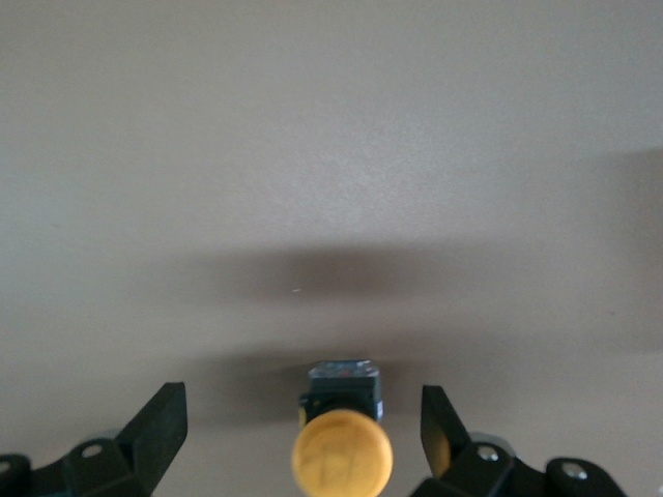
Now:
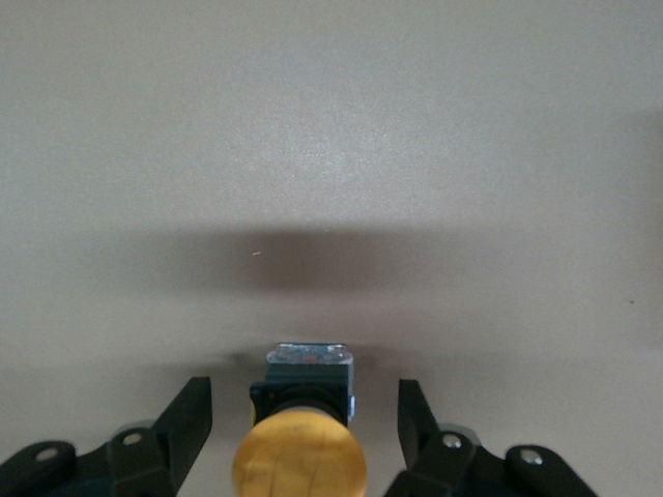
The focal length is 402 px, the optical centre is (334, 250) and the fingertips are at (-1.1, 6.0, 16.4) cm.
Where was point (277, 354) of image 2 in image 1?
[318, 370]
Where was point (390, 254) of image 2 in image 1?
[404, 268]
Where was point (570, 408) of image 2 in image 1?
[566, 405]
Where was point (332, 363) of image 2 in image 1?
[361, 376]
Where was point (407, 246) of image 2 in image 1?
[419, 262]
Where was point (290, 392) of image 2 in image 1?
[330, 399]
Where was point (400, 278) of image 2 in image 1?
[414, 288]
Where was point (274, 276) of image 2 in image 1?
[306, 287]
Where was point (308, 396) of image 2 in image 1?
[344, 401]
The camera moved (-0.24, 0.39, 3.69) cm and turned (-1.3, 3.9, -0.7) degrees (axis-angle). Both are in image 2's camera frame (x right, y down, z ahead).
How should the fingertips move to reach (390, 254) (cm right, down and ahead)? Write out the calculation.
In image 1: (404, 268)
Lens distortion: small
Corrected for the turn = (404, 268) rotated by (1.3, -3.9, 0.7) degrees = (376, 259)
Disparity in x = 376 - 390 = -14 px
Pixels from centre = 376 - 334 = 42 px
Depth = (focal length × move right - pixels from centre × move ahead) / disparity = (402 × (-0.24) - 42 × 3.69) / (-14) = (-96.48 - 154.98) / (-14) = -251.46 / (-14) = 18.0 cm
Right of the camera = (x - centre x) × depth / focal length = (390 - 334) × 18.0 / 402 = 2.5 cm
Down from the camera = (y - centre y) × depth / focal length = (254 - 250) × 18.0 / 402 = 0.2 cm
Offset = (right, down, depth) - fingertips = (2.5, 0.2, 18.0) - (-1.1, 6.0, 16.4) = (3.6, -5.8, 1.6) cm
Between the fingers? no
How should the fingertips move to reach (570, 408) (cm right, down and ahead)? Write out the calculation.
In image 1: (566, 405)
Lens distortion: small
Corrected for the turn = (566, 405) rotated by (1.3, -3.9, 0.7) degrees = (527, 392)
Disparity in x = 527 - 570 = -43 px
Pixels from centre = 527 - 334 = 193 px
Depth = (focal length × move right - pixels from centre × move ahead) / disparity = (402 × (-0.24) - 193 × 3.69) / (-43) = (-96.48 - 712.17) / (-43) = -808.65 / (-43) = 18.8 cm
Right of the camera ≈ 11.2 cm
Down from the camera ≈ 7.5 cm
Offset = (right, down, depth) - fingertips = (11.2, 7.5, 18.8) - (-1.1, 6.0, 16.4) = (12.3, 1.5, 2.4) cm
Between the fingers? no
